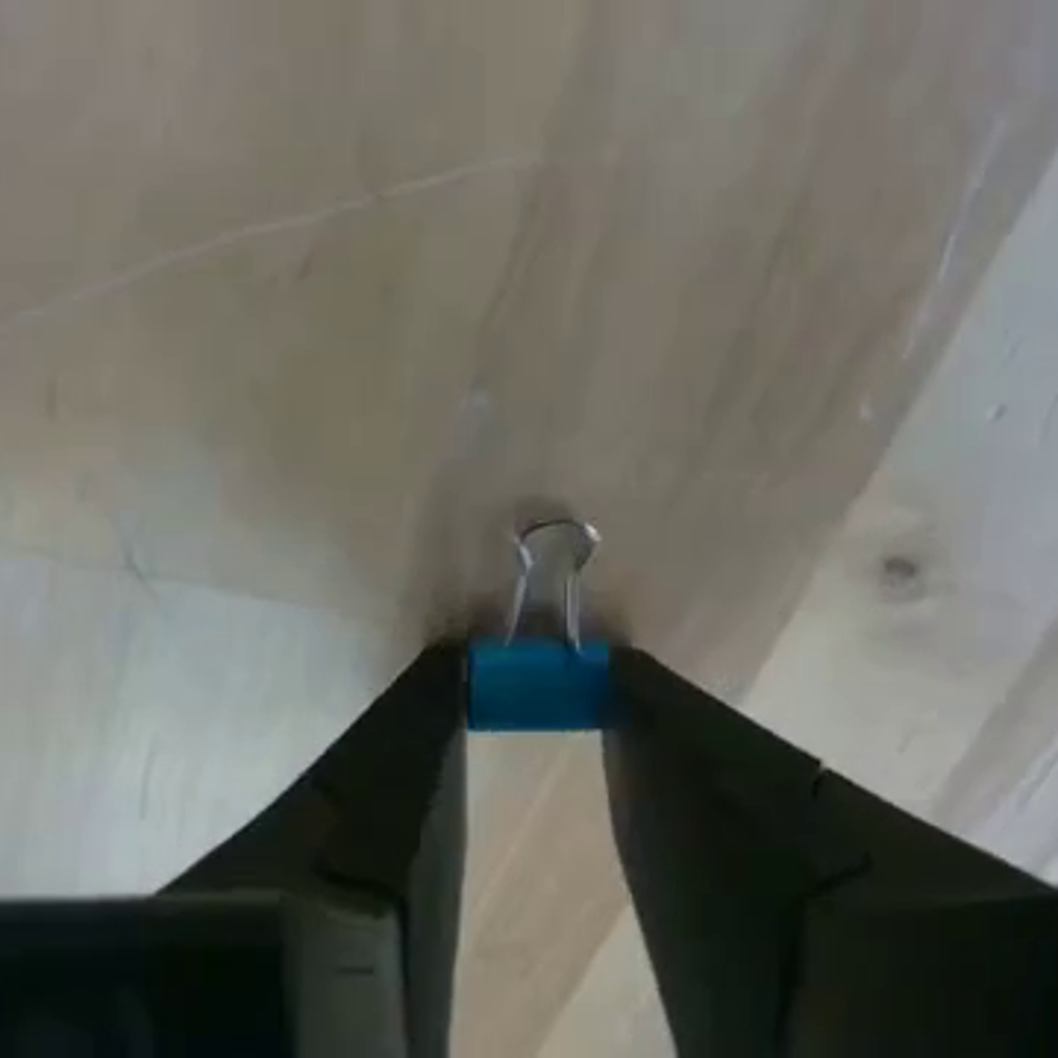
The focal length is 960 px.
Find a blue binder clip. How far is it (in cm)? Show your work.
Position in the image: (536, 674)
Opposite edges: (539, 521), (539, 730)
Size in pixels = 730 − 521 = 209 px
Real size ≈ 2.2 cm
Depth = focal length × real size / size in pixels = 960 × 2.2 / 209 = 10.1 cm
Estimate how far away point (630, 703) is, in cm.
9.4
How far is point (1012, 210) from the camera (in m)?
0.084
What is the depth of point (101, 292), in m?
0.082
